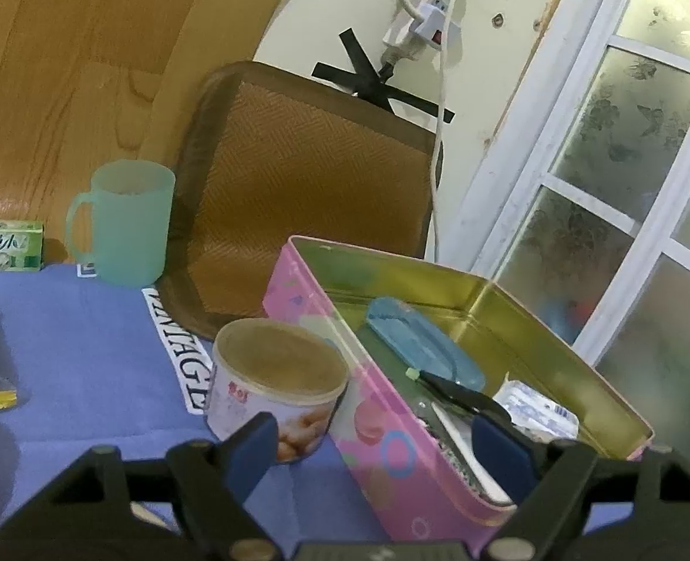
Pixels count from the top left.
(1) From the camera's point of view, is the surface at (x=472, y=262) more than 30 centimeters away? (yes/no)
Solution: yes
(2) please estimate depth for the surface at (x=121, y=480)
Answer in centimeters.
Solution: 7.4 centimeters
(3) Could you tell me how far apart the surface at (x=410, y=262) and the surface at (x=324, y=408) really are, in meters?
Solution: 0.278 meters
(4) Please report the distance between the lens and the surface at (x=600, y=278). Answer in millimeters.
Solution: 551 millimeters
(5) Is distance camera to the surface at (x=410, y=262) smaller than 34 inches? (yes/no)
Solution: yes
